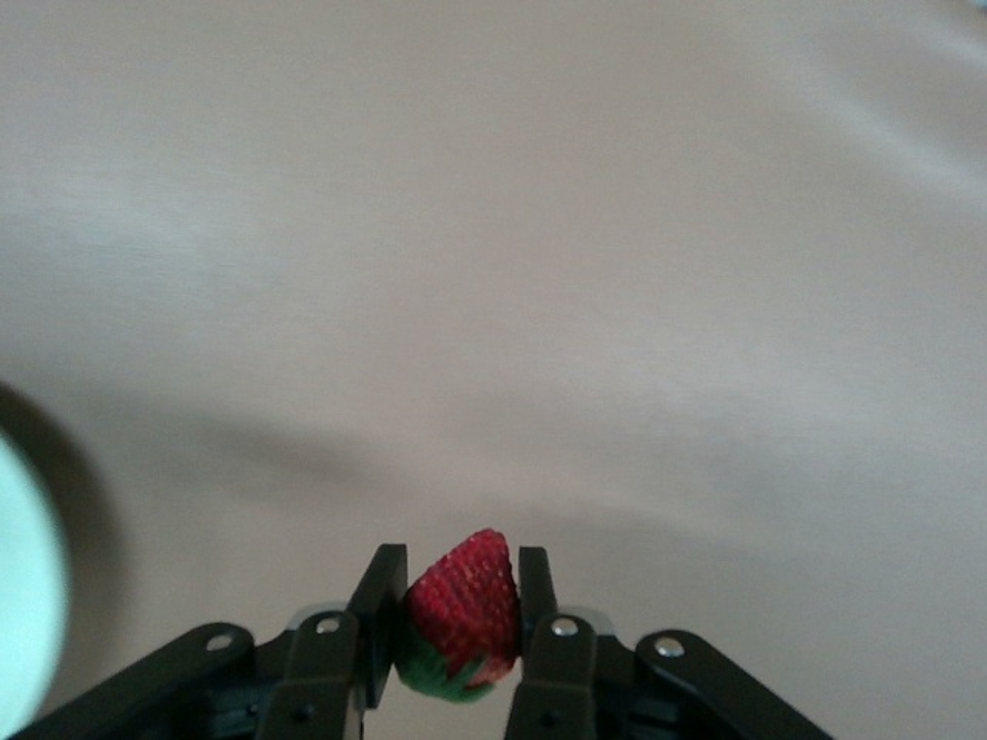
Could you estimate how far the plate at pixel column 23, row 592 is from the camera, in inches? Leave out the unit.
9.8
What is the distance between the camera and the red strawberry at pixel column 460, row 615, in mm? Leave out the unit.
127
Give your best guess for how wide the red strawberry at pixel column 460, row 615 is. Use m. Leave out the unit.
0.027
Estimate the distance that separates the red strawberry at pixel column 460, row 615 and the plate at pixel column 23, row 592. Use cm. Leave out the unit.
22.9
